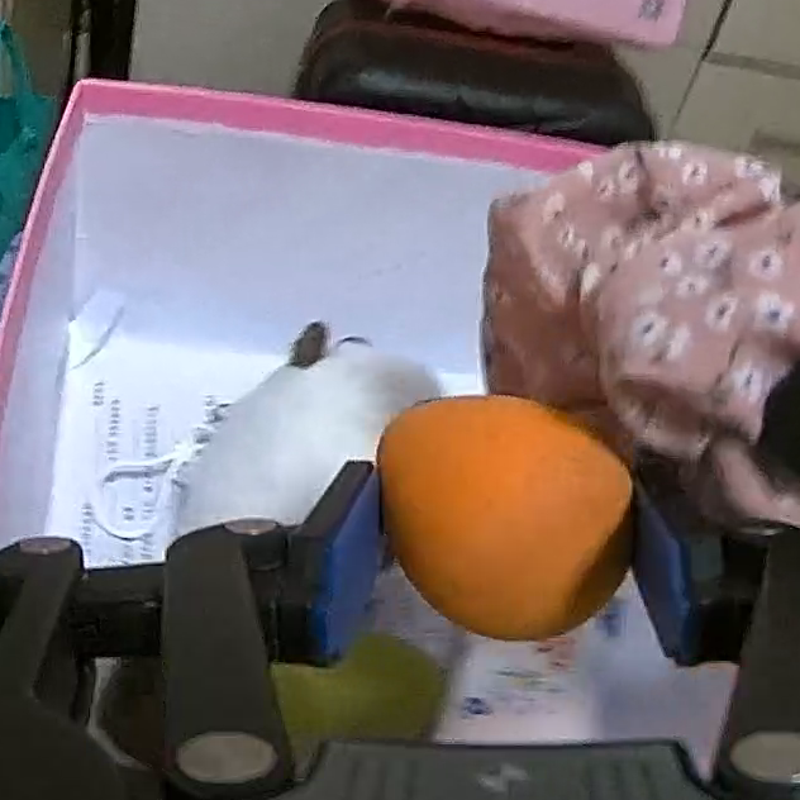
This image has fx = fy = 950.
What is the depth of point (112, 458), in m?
0.291
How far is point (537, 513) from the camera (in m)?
0.133
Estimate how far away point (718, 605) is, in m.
0.105
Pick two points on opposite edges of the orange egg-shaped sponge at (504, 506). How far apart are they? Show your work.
Actual span: about 3.8 cm
Edges: (504, 396), (504, 639)
Apparent span = 639 - 396 = 243 px
